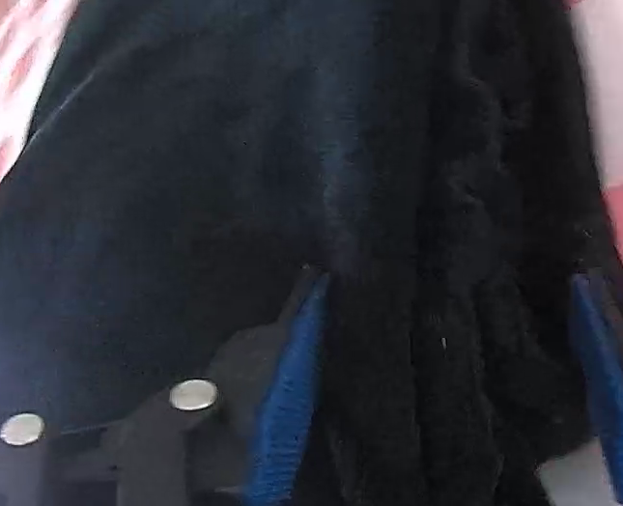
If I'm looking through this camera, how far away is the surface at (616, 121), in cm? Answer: 13.5 cm
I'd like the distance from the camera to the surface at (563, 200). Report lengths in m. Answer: 0.126 m
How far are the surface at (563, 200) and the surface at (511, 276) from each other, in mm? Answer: 21 mm
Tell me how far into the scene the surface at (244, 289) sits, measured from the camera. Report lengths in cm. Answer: 15.9 cm
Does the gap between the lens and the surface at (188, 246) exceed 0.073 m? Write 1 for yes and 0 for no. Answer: 1
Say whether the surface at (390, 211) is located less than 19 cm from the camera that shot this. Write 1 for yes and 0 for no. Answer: 1
